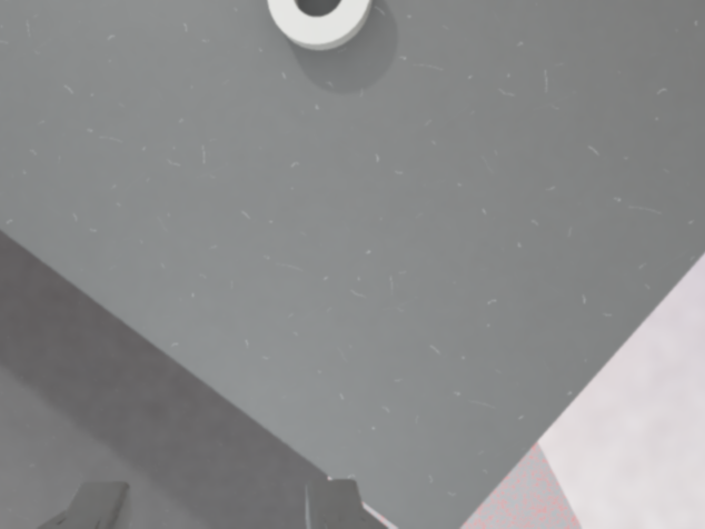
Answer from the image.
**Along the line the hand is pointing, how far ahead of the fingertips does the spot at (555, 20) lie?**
28.5 cm

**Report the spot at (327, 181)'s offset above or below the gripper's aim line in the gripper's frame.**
4.1 cm up

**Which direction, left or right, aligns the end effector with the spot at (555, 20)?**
Right

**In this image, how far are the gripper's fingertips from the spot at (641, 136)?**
36.3 cm

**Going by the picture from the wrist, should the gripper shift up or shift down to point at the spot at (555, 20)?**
Up

